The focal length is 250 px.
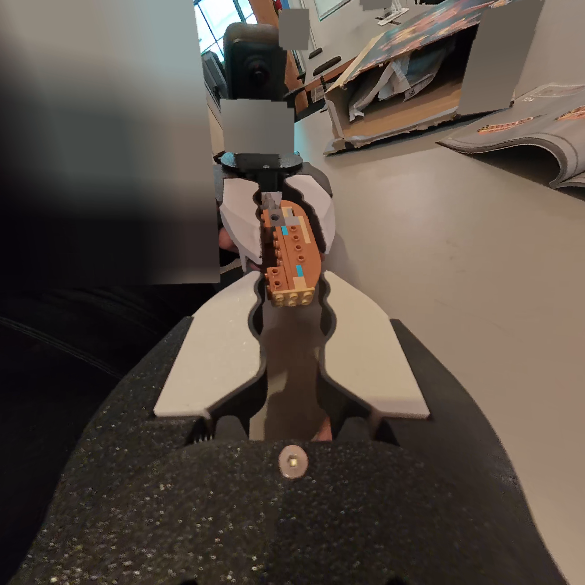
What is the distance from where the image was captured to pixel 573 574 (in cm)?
9.5

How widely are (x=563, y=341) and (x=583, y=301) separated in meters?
0.031

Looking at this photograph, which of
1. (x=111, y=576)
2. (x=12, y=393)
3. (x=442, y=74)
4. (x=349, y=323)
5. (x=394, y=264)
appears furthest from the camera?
(x=442, y=74)

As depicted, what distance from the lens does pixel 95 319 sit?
16.4 centimetres

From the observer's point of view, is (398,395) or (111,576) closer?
(111,576)

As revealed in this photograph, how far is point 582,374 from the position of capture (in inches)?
5.04

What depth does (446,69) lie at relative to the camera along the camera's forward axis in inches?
17.46

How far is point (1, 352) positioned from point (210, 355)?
0.419ft

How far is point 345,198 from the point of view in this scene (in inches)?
13.21

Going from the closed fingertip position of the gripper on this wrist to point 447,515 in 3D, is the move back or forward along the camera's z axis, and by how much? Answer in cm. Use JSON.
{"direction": "back", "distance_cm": 10.1}

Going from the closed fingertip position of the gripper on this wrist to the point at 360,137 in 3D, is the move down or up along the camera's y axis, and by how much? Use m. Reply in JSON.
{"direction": "up", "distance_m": 0.231}

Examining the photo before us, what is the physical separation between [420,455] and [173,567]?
5.0 centimetres

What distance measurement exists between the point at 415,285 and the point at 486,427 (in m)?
0.158

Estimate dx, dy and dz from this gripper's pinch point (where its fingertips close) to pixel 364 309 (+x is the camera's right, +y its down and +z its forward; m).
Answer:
(0.030, 0.016, -0.045)

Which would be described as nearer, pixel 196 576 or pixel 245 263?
pixel 196 576

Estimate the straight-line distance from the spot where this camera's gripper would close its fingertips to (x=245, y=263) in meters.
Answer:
0.060

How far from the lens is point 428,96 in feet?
1.356

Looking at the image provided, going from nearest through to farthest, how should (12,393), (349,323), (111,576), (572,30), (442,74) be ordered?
(111,576)
(349,323)
(12,393)
(572,30)
(442,74)

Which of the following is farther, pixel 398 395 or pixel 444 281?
pixel 444 281

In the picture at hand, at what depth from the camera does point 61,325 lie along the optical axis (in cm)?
14.7

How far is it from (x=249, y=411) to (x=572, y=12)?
71.4 cm

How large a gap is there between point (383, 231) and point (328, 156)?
0.855 feet

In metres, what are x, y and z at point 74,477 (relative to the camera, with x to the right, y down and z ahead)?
(-0.044, 0.038, 0.050)

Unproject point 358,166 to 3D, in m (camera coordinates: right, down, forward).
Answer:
(0.101, -0.191, 0.374)

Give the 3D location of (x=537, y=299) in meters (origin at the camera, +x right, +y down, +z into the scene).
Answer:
(0.158, 0.004, 0.159)

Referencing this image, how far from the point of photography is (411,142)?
0.350 meters

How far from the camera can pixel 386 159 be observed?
0.352 meters
